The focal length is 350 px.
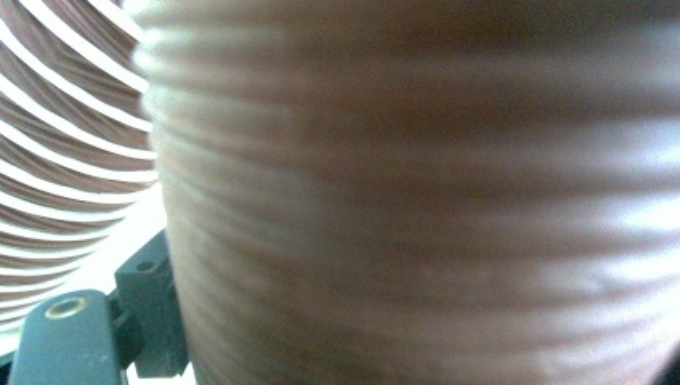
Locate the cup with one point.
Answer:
[417, 209]

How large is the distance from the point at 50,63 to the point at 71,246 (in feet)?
0.309

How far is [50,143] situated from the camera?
121 millimetres

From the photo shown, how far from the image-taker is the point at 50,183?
0.131 meters

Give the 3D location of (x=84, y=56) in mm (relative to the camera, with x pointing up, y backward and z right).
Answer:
(42, -107, -79)

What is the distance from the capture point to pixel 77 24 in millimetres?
102

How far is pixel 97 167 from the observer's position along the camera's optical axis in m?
0.136

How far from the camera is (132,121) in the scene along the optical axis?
125 mm

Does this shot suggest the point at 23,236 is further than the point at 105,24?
Yes

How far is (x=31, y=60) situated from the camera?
0.347ft

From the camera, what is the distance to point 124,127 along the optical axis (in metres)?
0.126

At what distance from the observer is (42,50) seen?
105mm

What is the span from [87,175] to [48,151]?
16 mm

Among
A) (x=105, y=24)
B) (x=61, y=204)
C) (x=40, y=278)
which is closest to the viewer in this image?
(x=105, y=24)

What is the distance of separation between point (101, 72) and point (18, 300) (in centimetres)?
14.2

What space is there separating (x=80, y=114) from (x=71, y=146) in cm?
1.5

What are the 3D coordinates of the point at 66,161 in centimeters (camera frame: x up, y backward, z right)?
(1.1, -12.8, -10.1)

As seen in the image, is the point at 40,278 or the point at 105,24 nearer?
the point at 105,24
